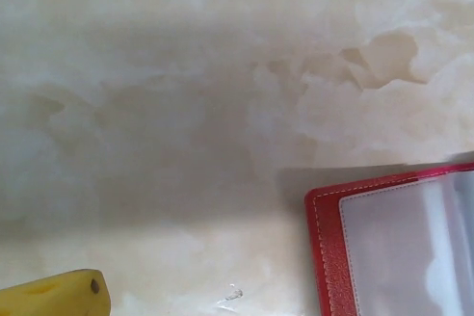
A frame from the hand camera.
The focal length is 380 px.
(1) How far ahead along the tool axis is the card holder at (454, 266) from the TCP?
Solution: 7.5 cm forward.
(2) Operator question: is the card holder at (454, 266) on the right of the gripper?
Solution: Yes
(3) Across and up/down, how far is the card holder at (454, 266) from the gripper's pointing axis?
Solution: 7.9 cm right, then 6.1 cm down.
